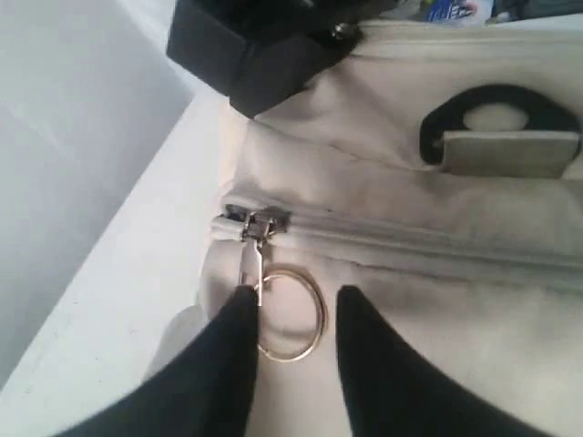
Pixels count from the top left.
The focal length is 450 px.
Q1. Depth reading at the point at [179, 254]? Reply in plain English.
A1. 47.4 cm from the camera.

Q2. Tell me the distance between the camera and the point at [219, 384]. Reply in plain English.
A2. About 7.3 cm.

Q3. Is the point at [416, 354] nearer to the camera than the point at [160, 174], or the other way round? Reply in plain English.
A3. Should be the point at [416, 354].

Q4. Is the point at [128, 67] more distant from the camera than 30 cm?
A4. yes

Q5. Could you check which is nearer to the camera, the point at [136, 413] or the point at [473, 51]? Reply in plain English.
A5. The point at [136, 413], by the look of it.

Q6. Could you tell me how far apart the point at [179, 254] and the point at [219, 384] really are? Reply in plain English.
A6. I'd say 41.5 cm.

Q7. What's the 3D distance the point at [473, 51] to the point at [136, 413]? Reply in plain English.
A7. Close to 14.7 cm.

